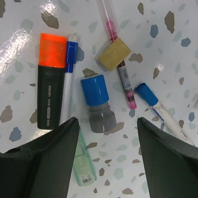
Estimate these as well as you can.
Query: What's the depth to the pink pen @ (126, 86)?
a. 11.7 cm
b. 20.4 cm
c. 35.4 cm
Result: b.
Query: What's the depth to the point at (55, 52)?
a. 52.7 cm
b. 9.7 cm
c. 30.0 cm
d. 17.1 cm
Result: d.
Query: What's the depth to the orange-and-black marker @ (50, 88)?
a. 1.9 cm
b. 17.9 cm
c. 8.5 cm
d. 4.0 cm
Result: b.
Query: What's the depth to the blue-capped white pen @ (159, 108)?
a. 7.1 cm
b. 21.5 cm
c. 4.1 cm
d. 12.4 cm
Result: b.
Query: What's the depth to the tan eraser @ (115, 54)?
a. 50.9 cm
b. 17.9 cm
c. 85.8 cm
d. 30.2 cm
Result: b.
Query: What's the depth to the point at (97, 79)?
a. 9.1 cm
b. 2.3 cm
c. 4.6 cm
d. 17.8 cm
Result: d.
